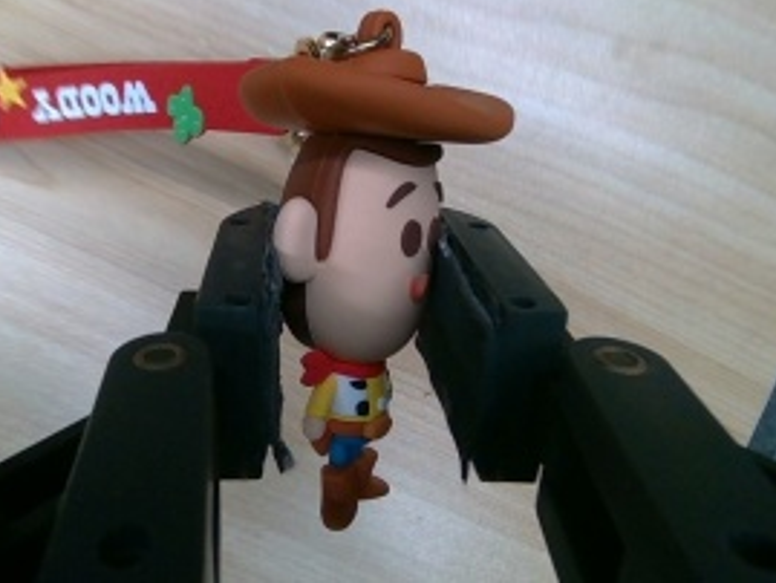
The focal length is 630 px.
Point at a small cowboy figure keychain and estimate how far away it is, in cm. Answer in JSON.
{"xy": [347, 93], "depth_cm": 8.7}
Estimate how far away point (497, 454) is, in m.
0.080
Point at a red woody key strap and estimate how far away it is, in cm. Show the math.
Pixel: (87, 99)
Edges: (103, 64), (103, 131)
Apparent size = 131 − 64 = 67 px
True size ≈ 1.7 cm
Depth = focal length × true size / apparent size = 630 × 1.7 / 67 = 16.0 cm
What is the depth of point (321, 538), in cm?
18.9
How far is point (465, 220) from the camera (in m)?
0.100
